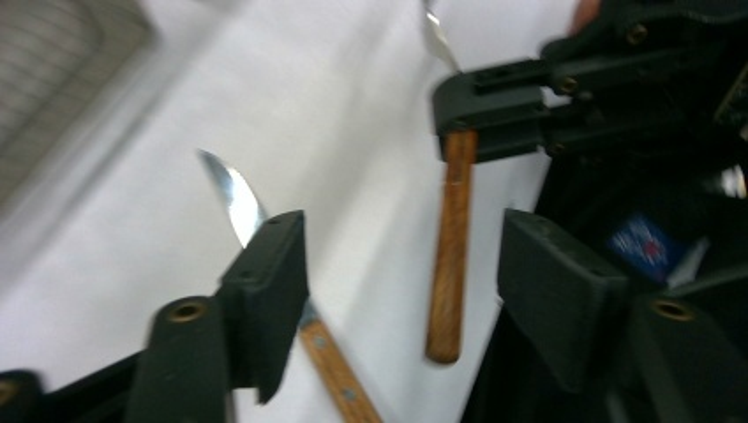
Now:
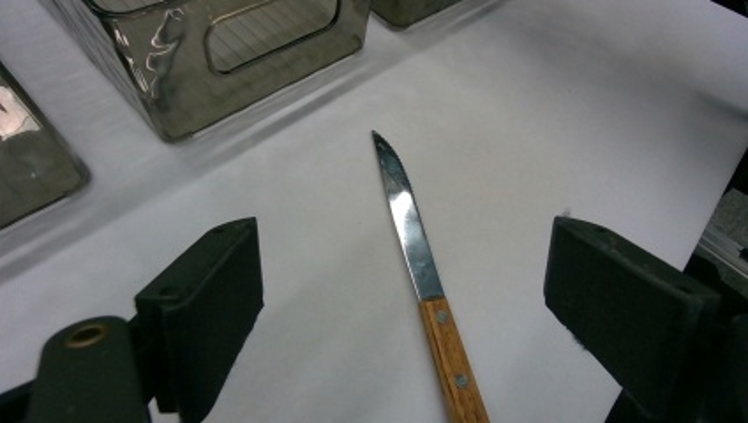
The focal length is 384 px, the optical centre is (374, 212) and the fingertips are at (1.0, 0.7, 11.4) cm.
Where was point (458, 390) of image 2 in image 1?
[346, 404]
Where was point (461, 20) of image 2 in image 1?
out of view
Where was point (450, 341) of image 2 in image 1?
[332, 363]
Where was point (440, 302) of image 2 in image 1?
[316, 328]
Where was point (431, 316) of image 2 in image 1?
[310, 345]
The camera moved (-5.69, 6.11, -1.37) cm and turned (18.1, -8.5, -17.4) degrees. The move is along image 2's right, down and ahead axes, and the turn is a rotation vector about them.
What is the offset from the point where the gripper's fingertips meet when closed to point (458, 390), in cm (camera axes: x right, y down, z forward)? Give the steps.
Match in image 1: (346, 404)
Lens distortion: small
Without the rotation = (346, 404) rotated by (-18.1, 8.5, 17.4) degrees = (312, 571)
Disparity in y = 571 − 390 = 181 px
Pixels from centre = 571 − 212 = 359 px
Depth = (focal length × move down − pixels from centre × move ahead) ÷ disparity = (384 × 6.11 − 359 × (-1.37)) ÷ 181 = (2346.24 − (-491.83)) ÷ 181 = 2838.07 ÷ 181 = 15.7 cm
Right of the camera = (x − centre x) × depth ÷ focal length = (458 − 374) × 15.7 ÷ 384 = 3.4 cm
Down from the camera = (y − centre y) × depth ÷ focal length = (390 − 212) × 15.7 ÷ 384 = 7.3 cm
From the fingertips = (right, down, depth) − fingertips = (3.4, 7.3, 15.7) − (1.0, 0.7, 11.4) = (2.4, 6.6, 4.3) cm
Would the fingertips close on that exact spot? no
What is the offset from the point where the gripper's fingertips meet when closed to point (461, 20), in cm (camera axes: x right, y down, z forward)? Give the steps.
Match in image 1: out of view, so can't triangulate
Estimated depth ≈ 30.8 cm
Right of the camera ≈ 7.1 cm
Down from the camera ≈ -15.5 cm
From the fingertips = (right, down, depth) − fingertips = (7.1, -15.5, 30.8) − (1.0, 0.7, 11.4) = (6.1, -16.2, 19.4) cm
Would the fingertips close on that exact spot? no
